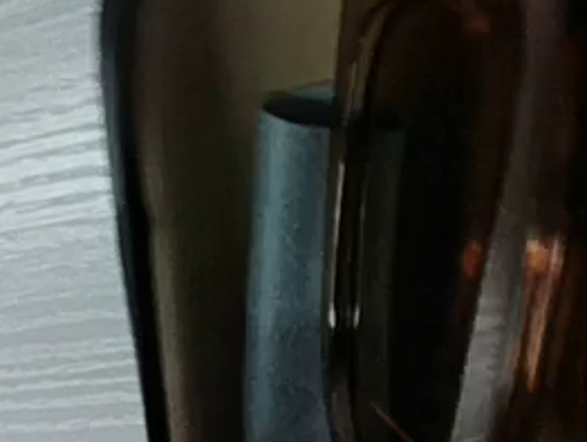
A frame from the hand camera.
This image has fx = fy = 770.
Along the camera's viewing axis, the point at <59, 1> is 103 mm out.
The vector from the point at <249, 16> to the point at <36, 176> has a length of 43 mm.
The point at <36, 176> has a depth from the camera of 111 mm.
